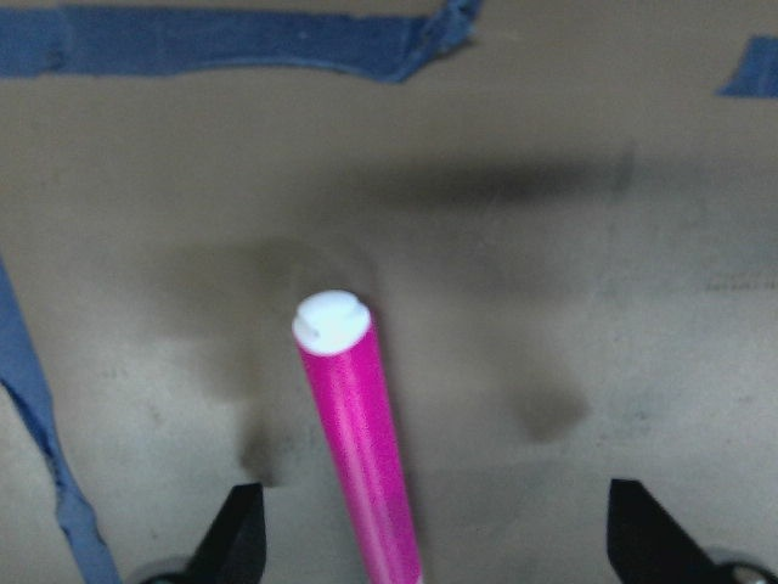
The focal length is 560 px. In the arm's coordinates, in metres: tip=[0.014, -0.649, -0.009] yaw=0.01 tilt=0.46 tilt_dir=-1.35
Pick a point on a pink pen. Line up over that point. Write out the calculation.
Pink pen: at (354, 438)
Where the gripper would land: (433, 500)
Offset right in the image ≈ -0.021 m
Offset up in the image ≈ 0.045 m
Image right, in the arm's axes = (cos(yaw), sin(yaw)) = (cos(0.01), sin(0.01)) = (1.000, 0.010)
Image up, in the arm's axes = (-sin(yaw), cos(yaw)) = (-0.010, 1.000)
Move = offset right · image right + offset up · image up = -0.021 · (1.000, 0.010) + 0.045 · (-0.010, 1.000) = (-0.021, 0.045) m
Goal = tip + move = (0.014, -0.649) + (-0.021, 0.045) = (-0.007, -0.604) m
Length of the move = √((-0.021)² + 0.045²) = 0.050 m
Lined up before moving (within 0.02 m)? 0.050 ≥ 0.02, so no
